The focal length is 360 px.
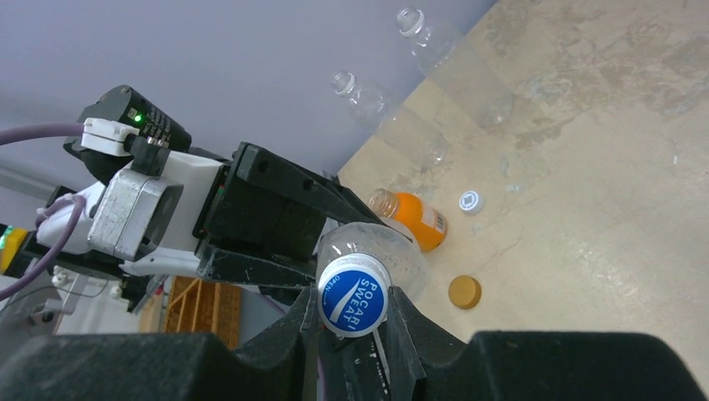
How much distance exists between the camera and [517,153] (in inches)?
18.82

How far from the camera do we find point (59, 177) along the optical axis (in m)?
0.65

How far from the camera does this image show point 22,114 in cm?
59.5

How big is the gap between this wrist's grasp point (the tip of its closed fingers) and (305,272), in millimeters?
104

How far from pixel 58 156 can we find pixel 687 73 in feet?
2.97

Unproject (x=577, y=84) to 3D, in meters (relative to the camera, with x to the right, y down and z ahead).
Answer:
(0.273, -0.152, 0.454)

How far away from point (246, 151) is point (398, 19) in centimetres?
28.9

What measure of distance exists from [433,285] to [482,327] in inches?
3.56

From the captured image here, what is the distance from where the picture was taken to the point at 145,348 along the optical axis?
0.107ft

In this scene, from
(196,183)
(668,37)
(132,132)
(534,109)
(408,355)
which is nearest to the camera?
(408,355)

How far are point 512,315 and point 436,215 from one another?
15.7cm

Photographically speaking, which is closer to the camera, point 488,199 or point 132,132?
point 132,132

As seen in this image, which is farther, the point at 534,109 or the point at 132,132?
the point at 534,109

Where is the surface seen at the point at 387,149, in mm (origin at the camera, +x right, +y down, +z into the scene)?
(51, -104, 690)

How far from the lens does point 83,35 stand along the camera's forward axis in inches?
21.30

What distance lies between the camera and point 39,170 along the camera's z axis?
2.094 ft

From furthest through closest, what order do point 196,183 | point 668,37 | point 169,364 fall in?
point 668,37 > point 196,183 > point 169,364

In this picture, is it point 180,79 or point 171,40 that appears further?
point 180,79

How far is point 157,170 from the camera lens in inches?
7.46

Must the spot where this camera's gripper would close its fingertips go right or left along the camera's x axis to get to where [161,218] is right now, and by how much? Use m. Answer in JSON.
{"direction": "left", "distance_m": 0.100}

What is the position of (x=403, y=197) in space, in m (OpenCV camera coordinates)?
(0.055, -0.009, 0.469)

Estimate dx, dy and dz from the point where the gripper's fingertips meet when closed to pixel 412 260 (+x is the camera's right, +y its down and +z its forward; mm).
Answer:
(31, -5, 56)

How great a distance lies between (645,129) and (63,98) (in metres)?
0.82

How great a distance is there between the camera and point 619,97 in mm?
409

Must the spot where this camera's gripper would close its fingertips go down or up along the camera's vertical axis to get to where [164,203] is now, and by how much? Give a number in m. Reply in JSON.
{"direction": "up", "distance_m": 0.037}

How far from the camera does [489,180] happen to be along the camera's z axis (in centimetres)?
49.4

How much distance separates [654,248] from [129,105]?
0.45 metres
